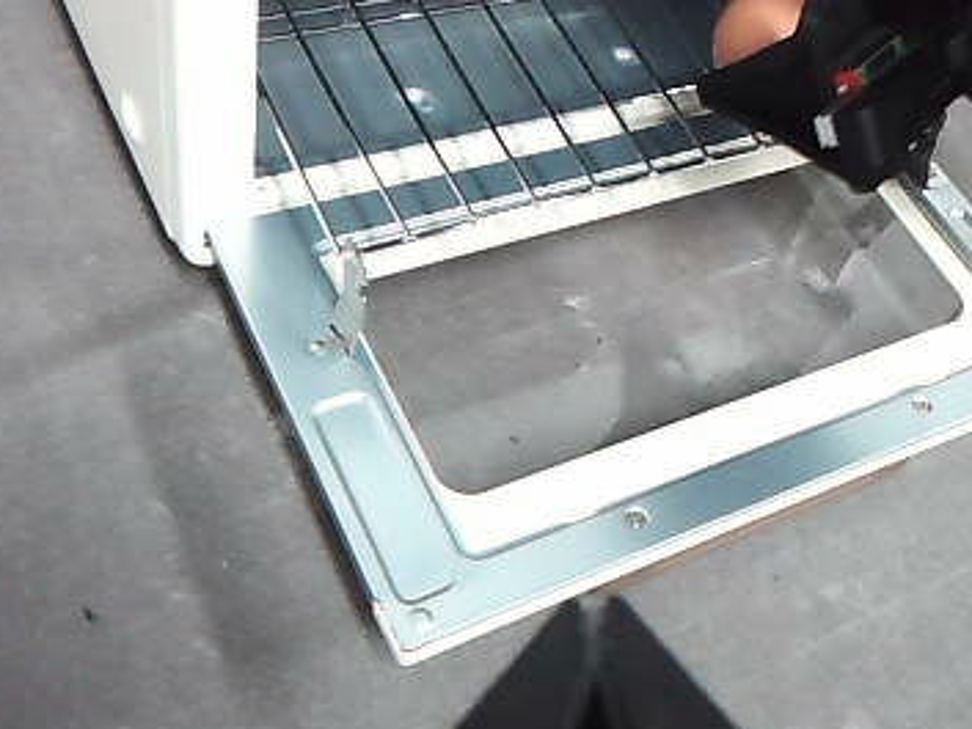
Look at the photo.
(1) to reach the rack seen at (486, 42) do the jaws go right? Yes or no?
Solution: no
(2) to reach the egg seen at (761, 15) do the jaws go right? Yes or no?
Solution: yes
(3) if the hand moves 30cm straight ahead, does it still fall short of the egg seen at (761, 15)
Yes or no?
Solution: yes
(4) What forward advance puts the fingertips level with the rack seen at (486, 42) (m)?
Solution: 0.430m
